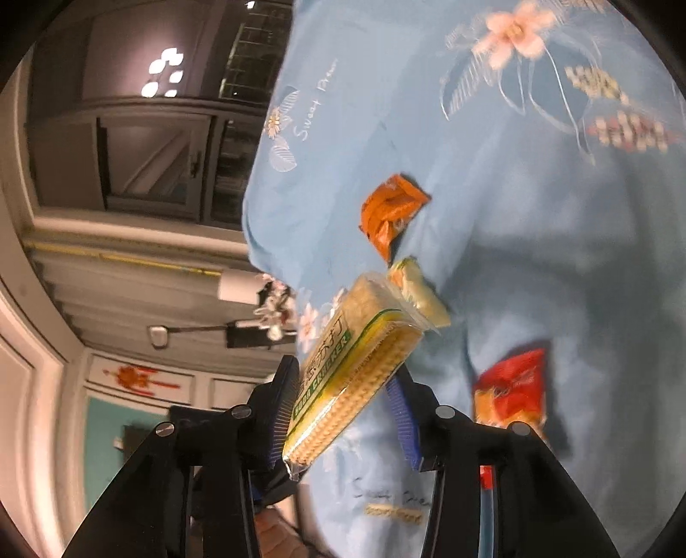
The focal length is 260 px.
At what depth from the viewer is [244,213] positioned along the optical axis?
25.61 inches

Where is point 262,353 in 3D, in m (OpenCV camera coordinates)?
(-0.612, 0.483, 1.969)

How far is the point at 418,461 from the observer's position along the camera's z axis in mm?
65

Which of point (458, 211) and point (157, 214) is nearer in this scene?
point (458, 211)

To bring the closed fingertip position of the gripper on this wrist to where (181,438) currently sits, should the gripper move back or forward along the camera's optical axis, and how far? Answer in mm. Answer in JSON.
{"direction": "back", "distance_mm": 67}

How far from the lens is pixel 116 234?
1.04 meters

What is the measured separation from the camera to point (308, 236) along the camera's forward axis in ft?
1.93

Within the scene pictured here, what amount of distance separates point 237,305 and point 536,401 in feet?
5.01

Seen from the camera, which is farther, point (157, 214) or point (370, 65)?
point (157, 214)

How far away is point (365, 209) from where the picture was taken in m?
0.29

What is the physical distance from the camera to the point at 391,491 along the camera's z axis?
8.38 inches

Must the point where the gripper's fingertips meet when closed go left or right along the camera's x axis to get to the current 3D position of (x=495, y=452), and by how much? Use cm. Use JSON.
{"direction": "right", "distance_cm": 4.6}

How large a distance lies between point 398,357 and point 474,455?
0.140 feet

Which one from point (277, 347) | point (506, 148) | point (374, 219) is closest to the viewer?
point (506, 148)

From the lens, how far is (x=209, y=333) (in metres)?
1.65

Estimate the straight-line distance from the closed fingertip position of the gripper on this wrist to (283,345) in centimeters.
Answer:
145.6

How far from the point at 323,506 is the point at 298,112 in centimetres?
71.3

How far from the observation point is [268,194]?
1.834 ft

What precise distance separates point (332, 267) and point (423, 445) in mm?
415

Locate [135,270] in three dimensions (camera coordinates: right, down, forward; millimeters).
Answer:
(-1136, -120, 1139)

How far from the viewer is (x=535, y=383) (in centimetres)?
10.3

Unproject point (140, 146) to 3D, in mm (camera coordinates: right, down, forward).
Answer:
(-930, -681, 822)

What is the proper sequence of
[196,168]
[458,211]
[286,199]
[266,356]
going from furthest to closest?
[266,356], [196,168], [286,199], [458,211]

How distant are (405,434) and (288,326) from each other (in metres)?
0.71

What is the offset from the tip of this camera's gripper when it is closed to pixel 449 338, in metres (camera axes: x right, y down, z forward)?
(0.085, -0.001, 0.063)

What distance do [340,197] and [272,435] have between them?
476 millimetres

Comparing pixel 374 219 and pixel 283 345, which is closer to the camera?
pixel 374 219
